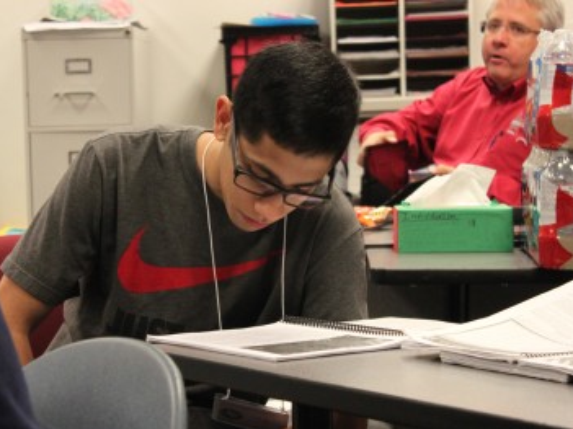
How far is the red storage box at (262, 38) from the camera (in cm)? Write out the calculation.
Edges: (220, 39), (320, 39)
Actual span ≈ 38.3 cm
Span in pixels = 320 - 220 = 100 px
Focal length ≈ 1110 px
Distance = focal length × actual span / span in pixels = 1110 × 38.3 / 100 = 425.1 cm
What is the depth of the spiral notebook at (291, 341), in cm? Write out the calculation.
Edges: (146, 339), (404, 339)
Actual span ≈ 28.5 cm
Span in pixels = 404 - 146 = 258 px
Distance = focal length × actual span / span in pixels = 1110 × 28.5 / 258 = 122.6 cm
